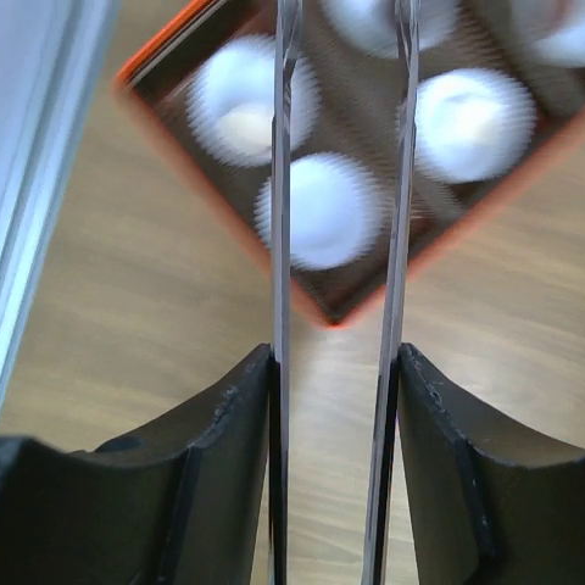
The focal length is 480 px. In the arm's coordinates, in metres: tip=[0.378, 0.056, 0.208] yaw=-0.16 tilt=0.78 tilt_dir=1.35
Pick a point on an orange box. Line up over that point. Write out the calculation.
Orange box: pixel (148, 84)
Going straight down, the gripper lands at: (323, 296)
Gap right in the image ≈ -0.103 m
Gap up in the image ≈ 0.131 m
Image right, in the arm's axes = (cos(yaw), sin(yaw)) = (cos(-0.16), sin(-0.16)) = (0.987, -0.159)
Image up, in the arm's axes = (-sin(yaw), cos(yaw)) = (0.159, 0.987)
Move = gap right × image right + gap up × image up = -0.103 × (0.987, -0.159) + 0.131 × (0.159, 0.987) = (-0.081, 0.146) m
Target = tip + move = (0.378, 0.056) + (-0.081, 0.146) = (0.297, 0.202) m
Distance to move = √((-0.081)² + 0.146²) = 0.167 m
Already lined up (within 0.02 m)? 0.167 ≥ 0.02, so no
